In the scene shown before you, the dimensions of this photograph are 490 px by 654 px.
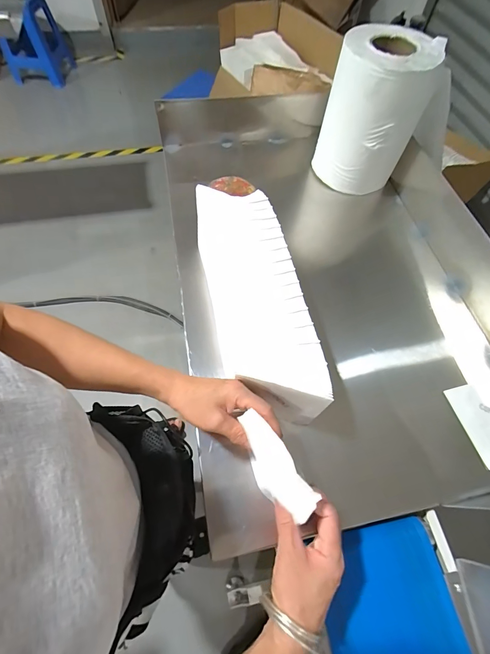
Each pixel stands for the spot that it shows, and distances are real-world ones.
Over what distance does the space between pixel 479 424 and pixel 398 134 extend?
527mm

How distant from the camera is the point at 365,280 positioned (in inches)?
29.53

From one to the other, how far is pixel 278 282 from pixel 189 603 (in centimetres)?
114.7

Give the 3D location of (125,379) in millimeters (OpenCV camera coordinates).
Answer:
(-135, 59, 353)

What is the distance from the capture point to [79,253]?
1653mm

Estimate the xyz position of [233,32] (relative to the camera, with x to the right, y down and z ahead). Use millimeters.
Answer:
(-68, -1707, 1811)

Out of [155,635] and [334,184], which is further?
[155,635]

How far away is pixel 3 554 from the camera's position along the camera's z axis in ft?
0.52

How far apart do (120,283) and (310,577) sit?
60.90 inches

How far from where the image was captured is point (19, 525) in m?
0.17

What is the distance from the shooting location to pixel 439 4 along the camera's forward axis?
182.7 centimetres

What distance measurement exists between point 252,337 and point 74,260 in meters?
1.41

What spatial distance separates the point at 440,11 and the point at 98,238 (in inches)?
95.11

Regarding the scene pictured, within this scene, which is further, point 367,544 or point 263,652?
point 367,544

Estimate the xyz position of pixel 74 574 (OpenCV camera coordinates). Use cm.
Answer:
(-9.9, 14.3, 18.1)

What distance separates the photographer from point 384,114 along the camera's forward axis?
21.43 inches

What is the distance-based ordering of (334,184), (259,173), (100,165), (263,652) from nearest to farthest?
1. (263,652)
2. (334,184)
3. (259,173)
4. (100,165)

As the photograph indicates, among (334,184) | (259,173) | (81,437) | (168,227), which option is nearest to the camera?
(81,437)

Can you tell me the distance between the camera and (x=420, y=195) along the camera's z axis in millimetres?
667

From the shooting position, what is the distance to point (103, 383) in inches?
14.11

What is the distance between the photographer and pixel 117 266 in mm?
1640

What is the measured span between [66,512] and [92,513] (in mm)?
21

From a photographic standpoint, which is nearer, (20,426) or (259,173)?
(20,426)
